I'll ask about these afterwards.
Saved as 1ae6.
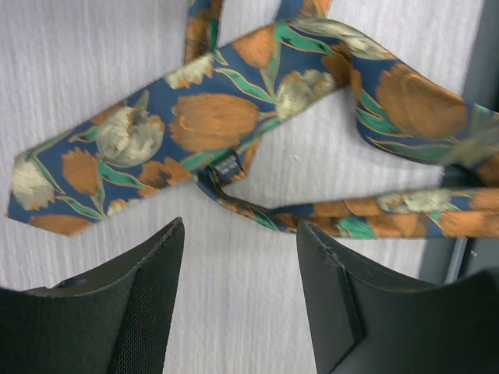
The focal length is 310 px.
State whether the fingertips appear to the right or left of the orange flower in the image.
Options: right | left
left
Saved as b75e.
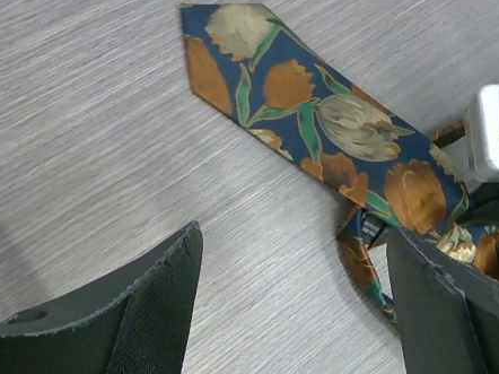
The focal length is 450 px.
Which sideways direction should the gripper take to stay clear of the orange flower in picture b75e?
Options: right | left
left
